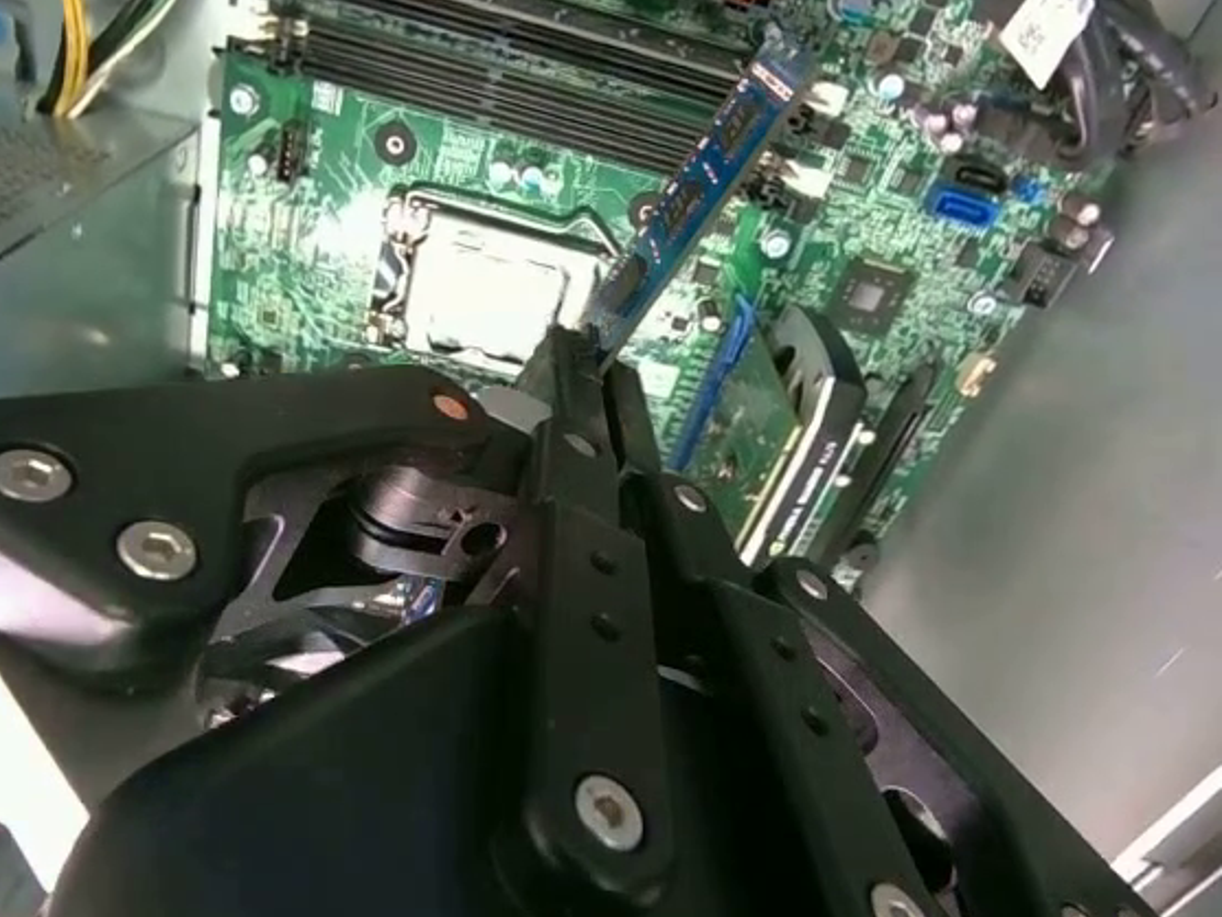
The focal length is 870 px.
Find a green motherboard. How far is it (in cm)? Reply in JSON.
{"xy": [395, 227], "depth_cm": 25.6}
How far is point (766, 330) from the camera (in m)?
0.256
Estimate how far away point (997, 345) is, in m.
0.266
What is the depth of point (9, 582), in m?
0.068
